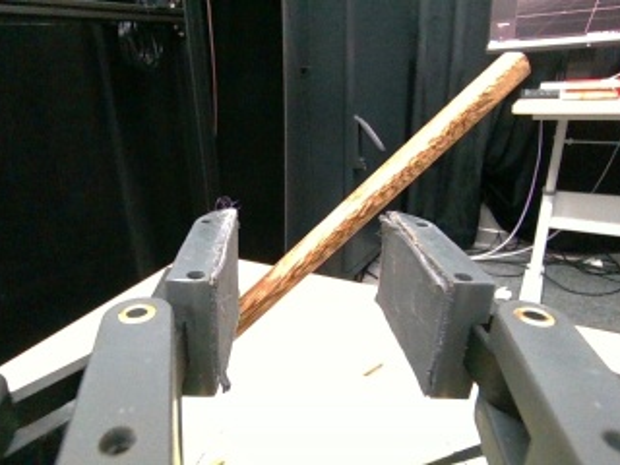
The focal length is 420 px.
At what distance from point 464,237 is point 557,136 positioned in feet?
2.07

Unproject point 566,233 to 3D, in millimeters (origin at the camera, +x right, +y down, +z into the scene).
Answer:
(1127, 4, 1948)

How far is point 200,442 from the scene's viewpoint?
1.065 ft

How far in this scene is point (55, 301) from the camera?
107.5 centimetres

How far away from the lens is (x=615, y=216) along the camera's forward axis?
1.58 meters

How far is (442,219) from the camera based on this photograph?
209.9 centimetres

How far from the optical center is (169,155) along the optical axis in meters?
1.36

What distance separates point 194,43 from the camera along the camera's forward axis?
50.47 inches

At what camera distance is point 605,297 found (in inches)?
66.09

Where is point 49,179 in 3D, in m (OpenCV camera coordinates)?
(-0.661, -0.135, 1.012)

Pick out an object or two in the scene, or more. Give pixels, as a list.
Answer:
- bright screen (589, 20)

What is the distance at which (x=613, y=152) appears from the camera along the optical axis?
1668 mm

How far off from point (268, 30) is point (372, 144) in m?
0.56

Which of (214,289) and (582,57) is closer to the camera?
(214,289)

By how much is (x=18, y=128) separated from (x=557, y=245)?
2.10m

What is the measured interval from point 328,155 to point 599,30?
3.085ft

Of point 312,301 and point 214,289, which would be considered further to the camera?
point 312,301

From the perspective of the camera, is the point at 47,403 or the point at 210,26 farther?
the point at 210,26
